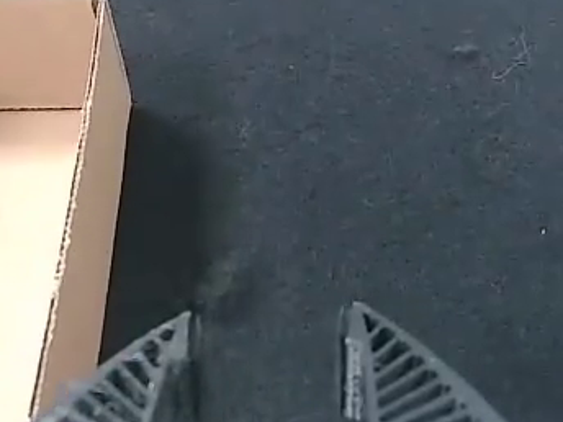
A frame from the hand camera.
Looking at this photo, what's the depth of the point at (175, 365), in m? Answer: Close to 0.117m.
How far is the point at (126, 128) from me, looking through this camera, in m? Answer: About 0.259m from the camera.
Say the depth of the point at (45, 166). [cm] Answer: It's 25.8cm away.
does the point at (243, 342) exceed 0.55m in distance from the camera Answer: No
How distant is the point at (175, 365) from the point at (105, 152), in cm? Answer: My estimate is 12.0cm.
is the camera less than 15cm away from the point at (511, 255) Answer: No
